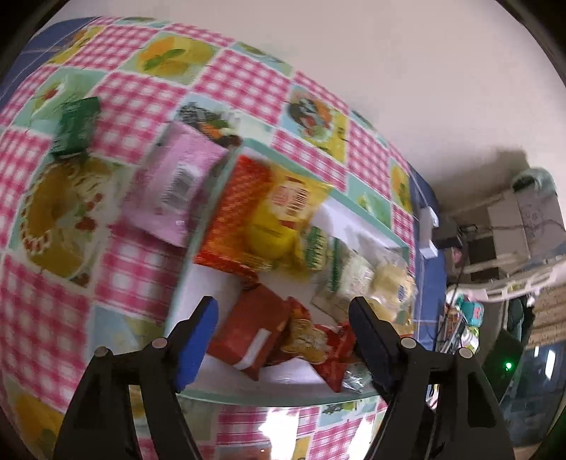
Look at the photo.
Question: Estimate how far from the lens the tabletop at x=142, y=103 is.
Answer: 0.165 m

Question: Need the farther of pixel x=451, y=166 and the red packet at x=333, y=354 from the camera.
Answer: Pixel x=451, y=166

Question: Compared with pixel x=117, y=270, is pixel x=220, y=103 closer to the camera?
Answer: No

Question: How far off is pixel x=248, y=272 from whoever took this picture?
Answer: 0.179 m

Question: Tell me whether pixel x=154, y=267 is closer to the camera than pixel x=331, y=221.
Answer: Yes

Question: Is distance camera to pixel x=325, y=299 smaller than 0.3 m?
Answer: Yes

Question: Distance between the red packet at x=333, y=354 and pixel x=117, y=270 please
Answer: 0.189 m

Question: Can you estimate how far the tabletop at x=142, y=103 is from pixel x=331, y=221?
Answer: 0.269 m

